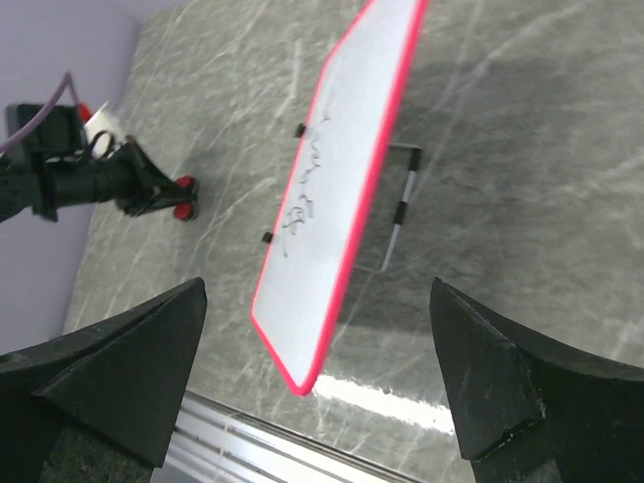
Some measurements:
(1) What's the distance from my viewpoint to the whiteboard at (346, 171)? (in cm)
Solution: 29.1 cm or so.
